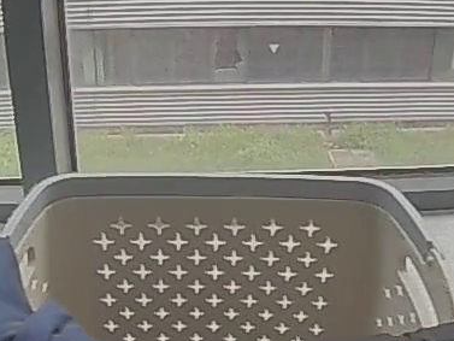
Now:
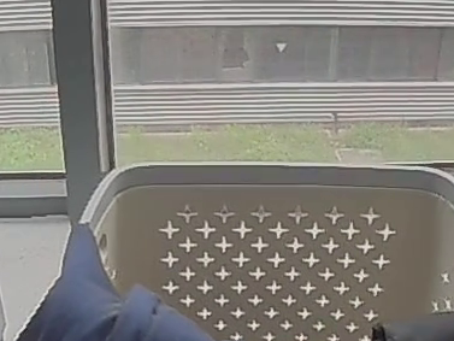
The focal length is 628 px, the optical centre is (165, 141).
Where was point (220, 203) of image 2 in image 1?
[154, 214]
